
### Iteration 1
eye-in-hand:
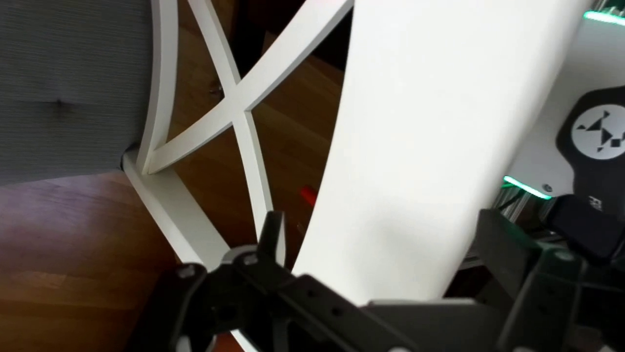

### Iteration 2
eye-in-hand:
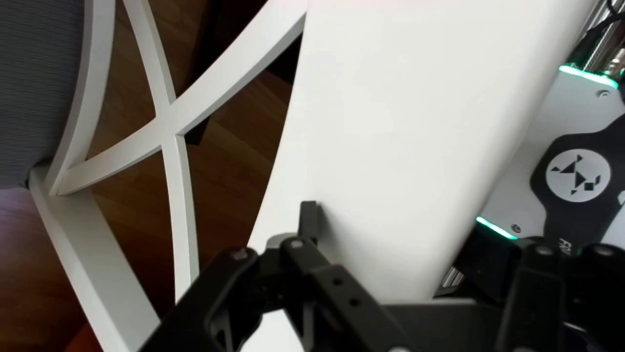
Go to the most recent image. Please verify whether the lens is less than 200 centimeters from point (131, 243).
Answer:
Yes
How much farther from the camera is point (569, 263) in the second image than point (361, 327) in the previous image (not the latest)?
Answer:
3.6 centimeters

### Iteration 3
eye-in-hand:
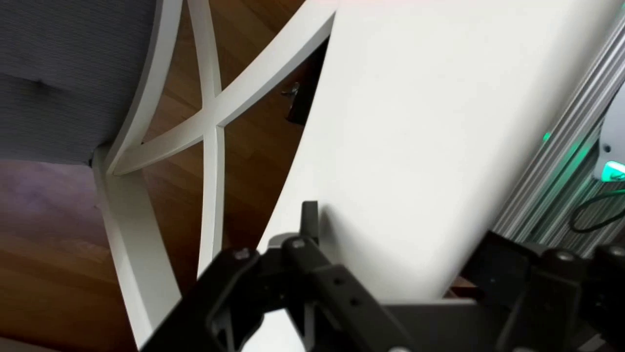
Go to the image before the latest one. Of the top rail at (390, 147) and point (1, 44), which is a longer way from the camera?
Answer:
Point (1, 44)
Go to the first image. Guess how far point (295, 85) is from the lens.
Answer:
About 113.4 centimeters

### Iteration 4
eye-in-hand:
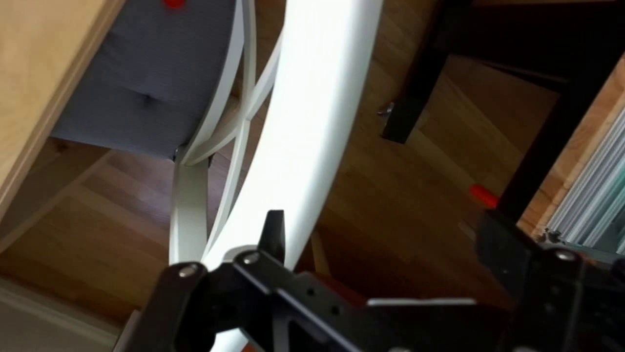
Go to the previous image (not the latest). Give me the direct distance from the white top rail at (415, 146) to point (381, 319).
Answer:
About 7.3 centimeters
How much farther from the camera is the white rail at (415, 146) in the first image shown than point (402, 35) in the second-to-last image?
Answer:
4.8 centimeters
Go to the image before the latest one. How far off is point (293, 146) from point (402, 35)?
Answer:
About 103.7 centimeters
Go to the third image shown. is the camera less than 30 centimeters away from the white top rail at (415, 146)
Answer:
Yes
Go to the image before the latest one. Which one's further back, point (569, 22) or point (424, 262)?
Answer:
Point (424, 262)
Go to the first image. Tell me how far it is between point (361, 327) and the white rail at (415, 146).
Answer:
About 11.9 centimeters
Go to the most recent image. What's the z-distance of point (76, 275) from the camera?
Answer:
About 130.3 centimeters
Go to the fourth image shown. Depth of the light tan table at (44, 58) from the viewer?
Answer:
About 30.0 centimeters
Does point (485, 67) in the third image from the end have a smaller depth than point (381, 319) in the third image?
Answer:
No
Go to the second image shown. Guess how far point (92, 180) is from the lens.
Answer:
About 36.4 centimeters
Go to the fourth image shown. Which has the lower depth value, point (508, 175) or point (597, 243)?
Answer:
Point (597, 243)
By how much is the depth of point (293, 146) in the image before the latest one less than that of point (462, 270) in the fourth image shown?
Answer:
29.2 centimeters
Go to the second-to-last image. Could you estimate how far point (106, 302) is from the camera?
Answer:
About 120.4 centimeters
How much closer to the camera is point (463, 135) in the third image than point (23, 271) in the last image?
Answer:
115.1 centimeters
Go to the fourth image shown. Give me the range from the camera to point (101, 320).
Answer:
About 137.1 centimeters
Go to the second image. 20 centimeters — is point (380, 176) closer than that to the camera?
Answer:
Yes
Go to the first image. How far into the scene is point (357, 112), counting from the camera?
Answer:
About 20.3 centimeters
